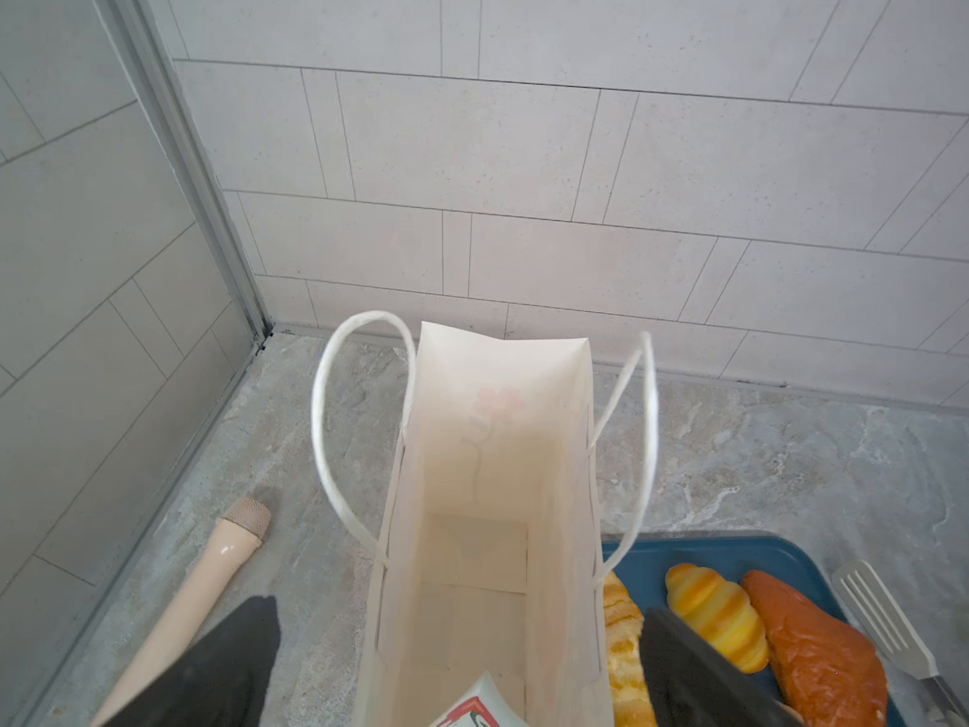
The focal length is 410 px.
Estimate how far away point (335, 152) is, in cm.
48.6
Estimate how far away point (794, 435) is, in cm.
54.8
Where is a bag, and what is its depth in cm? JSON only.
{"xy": [486, 586], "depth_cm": 40.9}
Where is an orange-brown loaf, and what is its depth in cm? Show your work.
Pixel: (828, 671)
Edge pixels: (772, 667), (858, 631)
Size in the image = √((858 - 772)² + (667 - 631)²) = 93 px
Physical size ≈ 8.2 cm
Distance = focal length × physical size / size in the image = 410 × 8.2 / 93 = 36.2 cm
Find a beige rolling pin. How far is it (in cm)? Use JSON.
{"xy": [239, 532], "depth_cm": 41.1}
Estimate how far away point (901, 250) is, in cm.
47.0
